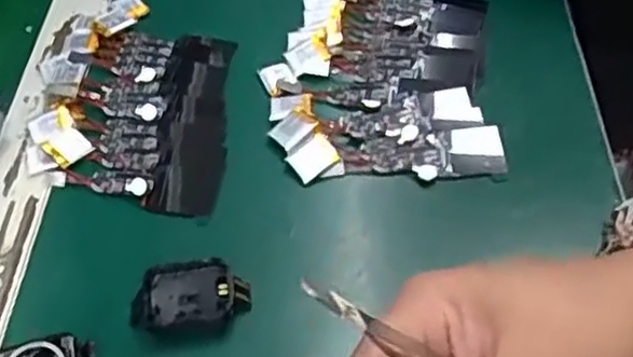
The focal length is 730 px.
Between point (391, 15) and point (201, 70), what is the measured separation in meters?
0.13

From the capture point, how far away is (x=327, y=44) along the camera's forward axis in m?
0.45

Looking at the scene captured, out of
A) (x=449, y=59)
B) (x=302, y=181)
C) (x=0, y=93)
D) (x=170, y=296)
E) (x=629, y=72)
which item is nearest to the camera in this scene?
(x=170, y=296)

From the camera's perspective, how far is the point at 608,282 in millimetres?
258

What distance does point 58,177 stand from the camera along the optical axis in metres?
0.39

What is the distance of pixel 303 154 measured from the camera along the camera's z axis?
1.282ft

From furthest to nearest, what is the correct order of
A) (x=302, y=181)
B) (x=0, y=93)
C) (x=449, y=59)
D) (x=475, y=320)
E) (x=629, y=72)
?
(x=629, y=72)
(x=0, y=93)
(x=449, y=59)
(x=302, y=181)
(x=475, y=320)

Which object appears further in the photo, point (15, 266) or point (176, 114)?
point (176, 114)

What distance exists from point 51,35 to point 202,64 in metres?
0.11

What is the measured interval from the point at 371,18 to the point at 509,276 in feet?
0.85

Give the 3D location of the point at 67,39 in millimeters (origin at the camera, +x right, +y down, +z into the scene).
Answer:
(-161, -90, 470)

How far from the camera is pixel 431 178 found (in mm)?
385

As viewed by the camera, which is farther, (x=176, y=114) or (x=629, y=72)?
(x=629, y=72)

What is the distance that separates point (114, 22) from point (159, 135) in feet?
0.35

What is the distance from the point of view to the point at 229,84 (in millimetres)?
432

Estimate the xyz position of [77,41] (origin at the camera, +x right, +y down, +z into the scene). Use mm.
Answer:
(-152, -87, 460)

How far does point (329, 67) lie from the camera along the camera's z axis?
0.44 metres

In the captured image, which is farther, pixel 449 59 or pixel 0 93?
pixel 0 93

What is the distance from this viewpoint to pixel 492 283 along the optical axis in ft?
0.79

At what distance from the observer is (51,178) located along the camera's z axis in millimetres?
391

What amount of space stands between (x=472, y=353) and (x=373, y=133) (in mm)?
188

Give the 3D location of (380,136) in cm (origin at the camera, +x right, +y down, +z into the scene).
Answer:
(3.5, -2.3, 40.1)

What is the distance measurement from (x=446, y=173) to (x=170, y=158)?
148 mm
